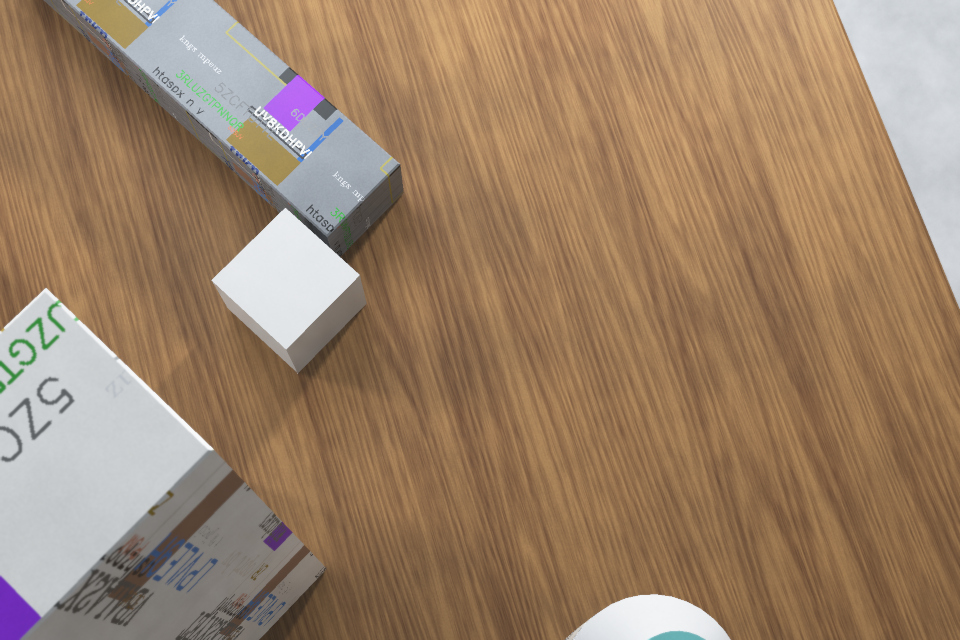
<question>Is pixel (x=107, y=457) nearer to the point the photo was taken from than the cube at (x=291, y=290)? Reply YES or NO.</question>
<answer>YES</answer>
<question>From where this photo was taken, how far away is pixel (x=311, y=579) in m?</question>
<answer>0.606 metres</answer>
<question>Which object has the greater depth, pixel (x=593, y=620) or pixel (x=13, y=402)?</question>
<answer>pixel (x=593, y=620)</answer>
